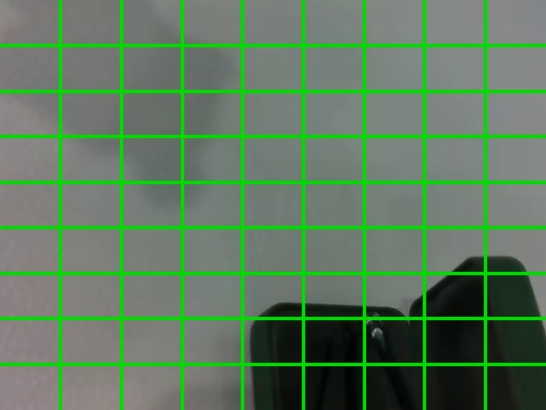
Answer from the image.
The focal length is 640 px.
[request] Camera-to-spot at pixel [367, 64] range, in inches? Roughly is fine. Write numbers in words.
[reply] Fourteen inches
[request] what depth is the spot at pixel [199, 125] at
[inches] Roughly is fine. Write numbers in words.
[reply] Twelve inches
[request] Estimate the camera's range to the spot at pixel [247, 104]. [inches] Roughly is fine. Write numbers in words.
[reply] Twelve inches
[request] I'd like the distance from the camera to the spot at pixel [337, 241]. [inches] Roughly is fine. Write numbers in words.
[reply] Twelve inches
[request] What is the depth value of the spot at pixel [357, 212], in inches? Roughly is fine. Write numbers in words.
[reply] Twelve inches
